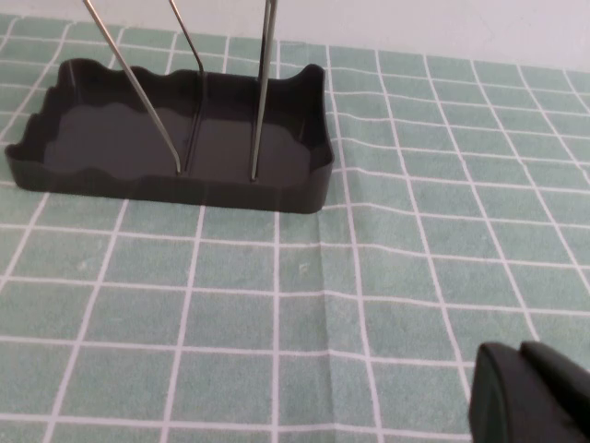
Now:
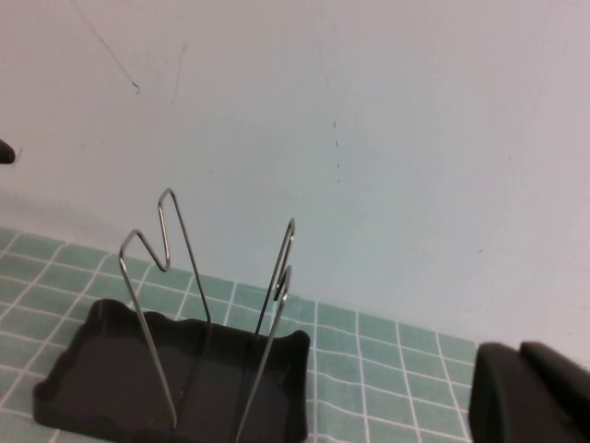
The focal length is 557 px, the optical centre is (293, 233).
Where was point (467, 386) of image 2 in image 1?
[511, 108]
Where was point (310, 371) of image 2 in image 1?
[329, 113]
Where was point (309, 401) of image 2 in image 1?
[332, 139]
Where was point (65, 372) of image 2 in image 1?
[45, 138]
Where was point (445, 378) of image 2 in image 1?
[486, 104]
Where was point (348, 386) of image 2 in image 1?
[374, 122]
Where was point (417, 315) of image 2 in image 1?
[447, 43]
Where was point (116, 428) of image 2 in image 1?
[113, 183]
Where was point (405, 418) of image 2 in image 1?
[444, 145]
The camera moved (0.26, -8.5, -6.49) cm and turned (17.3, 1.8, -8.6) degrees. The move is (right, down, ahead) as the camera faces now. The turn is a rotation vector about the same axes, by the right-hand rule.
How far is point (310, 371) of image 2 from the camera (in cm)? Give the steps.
Same point in image 1: (329, 113)
Lens distortion: small
Without the rotation = (329, 113) rotated by (-17.3, -1.8, 8.6) degrees = (316, 288)
Disparity in y = 288 − 371 = -83 px
Pixels from centre = 288 − 233 = 55 px
Depth = (focal length × move down − pixels from centre × move ahead) / disparity = (557 × (-8.5) − 55 × (-6.49)) / (-83) = (-4734.5 − (-356.95)) / (-83) = -4377.55 / (-83) = 52.7 cm
